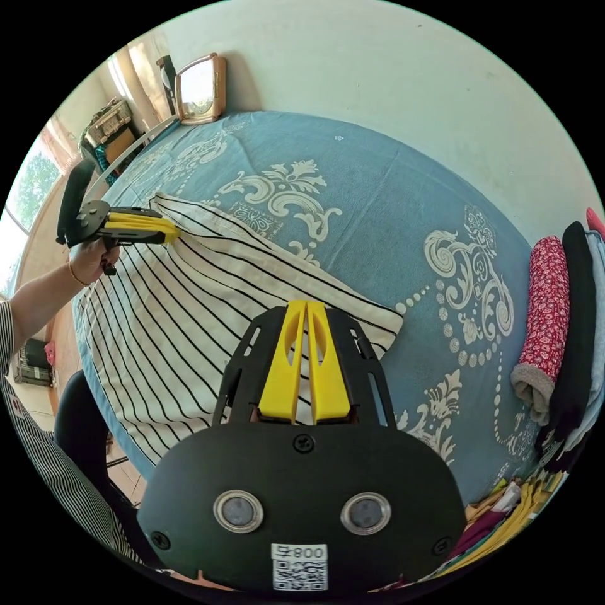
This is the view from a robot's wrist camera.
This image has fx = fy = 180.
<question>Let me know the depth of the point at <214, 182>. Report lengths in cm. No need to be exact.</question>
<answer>31 centimetres</answer>
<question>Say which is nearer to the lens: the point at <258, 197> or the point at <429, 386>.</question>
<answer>the point at <429, 386></answer>
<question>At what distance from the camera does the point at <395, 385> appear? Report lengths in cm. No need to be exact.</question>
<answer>19 centimetres</answer>
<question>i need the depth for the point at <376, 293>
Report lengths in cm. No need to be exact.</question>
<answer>22 centimetres</answer>
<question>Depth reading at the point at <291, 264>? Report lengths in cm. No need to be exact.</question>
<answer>22 centimetres</answer>
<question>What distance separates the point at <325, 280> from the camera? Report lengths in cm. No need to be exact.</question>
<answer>22 centimetres</answer>
